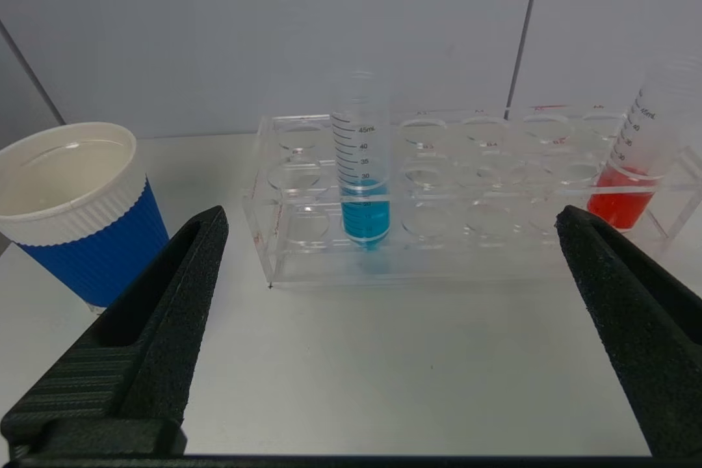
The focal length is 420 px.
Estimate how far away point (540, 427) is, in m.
0.207
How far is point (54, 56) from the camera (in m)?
0.360
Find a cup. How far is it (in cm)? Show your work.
Pixel: (69, 207)
Endpoints: (30, 256), (131, 132)
Span in the image = sqrt((131 - 30)^2 + (256 - 132)^2) = 160 px
Physical span: about 8.6 cm
Distance from the camera = focal length * physical span / span in the image = 420 * 8.6 / 160 = 22.6 cm
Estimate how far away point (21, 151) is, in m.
0.246
